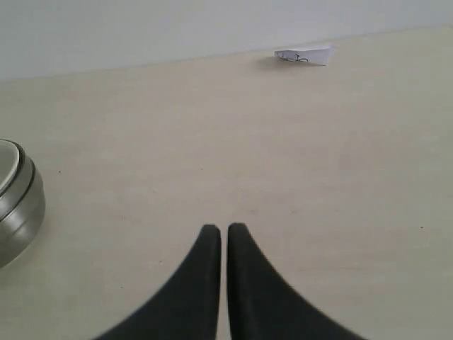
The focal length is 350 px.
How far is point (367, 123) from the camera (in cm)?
43.0
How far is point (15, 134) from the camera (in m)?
0.528
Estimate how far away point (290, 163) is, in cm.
39.1
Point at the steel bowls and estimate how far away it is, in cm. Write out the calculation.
Position in the image: (18, 205)
Edges: (22, 148), (22, 251)
Apparent size = 251 − 148 = 103 px
Actual size ≈ 9.8 cm
Distance = focal length × actual size ÷ apparent size = 350 × 9.8 ÷ 103 = 33.3 cm
